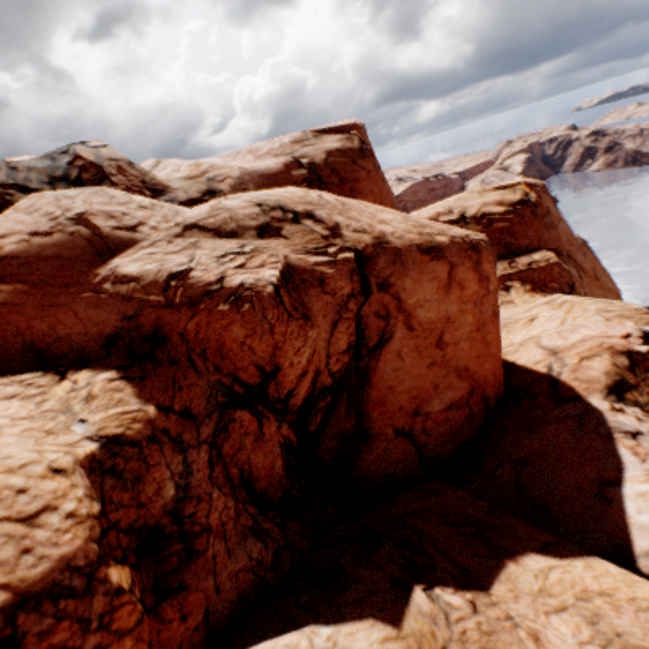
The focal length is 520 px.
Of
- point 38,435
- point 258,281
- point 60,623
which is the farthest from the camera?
point 258,281

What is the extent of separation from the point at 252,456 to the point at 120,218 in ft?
32.8

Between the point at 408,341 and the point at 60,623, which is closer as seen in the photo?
the point at 60,623

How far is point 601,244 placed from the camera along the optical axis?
3222 inches

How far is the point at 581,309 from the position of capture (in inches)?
1058

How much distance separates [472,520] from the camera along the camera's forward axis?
16.5 m

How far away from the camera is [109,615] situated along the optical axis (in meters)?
10.1

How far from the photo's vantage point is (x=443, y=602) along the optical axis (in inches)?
522

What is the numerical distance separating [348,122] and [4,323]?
22256 millimetres

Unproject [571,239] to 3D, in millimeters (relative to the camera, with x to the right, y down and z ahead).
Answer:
(20745, -7372, 45257)

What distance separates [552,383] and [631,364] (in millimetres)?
3112

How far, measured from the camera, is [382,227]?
2152 centimetres

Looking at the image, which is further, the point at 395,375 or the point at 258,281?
the point at 395,375

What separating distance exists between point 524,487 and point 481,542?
6.07 m

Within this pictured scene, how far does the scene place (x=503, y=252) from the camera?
39901 mm

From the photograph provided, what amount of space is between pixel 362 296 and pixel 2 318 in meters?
11.9

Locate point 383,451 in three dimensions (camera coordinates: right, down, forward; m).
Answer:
(2.25, 4.94, 21.08)

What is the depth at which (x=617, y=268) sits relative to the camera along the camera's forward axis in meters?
71.5

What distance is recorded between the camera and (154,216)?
19.5 meters

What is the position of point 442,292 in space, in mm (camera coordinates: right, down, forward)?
(4759, -1374, 21736)

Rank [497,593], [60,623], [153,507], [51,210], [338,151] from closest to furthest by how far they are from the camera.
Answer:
1. [60,623]
2. [153,507]
3. [497,593]
4. [51,210]
5. [338,151]

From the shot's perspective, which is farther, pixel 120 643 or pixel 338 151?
pixel 338 151

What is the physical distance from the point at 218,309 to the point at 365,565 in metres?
8.15
